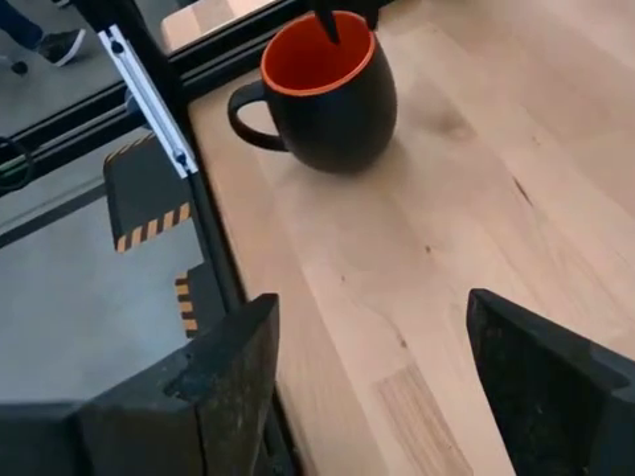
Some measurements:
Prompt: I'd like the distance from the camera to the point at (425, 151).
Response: The estimated depth of the point at (425, 151) from the camera is 36.5 centimeters.

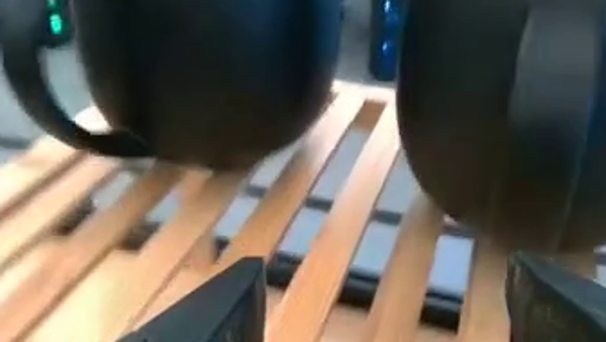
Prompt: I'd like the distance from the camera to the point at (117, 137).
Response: The estimated depth of the point at (117, 137) from the camera is 21.9 centimeters.

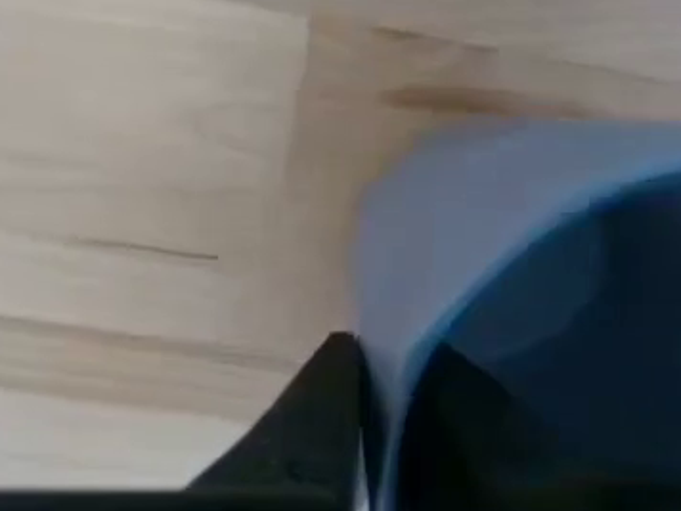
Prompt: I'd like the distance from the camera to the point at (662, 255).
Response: The estimated depth of the point at (662, 255) from the camera is 14.8 centimeters.

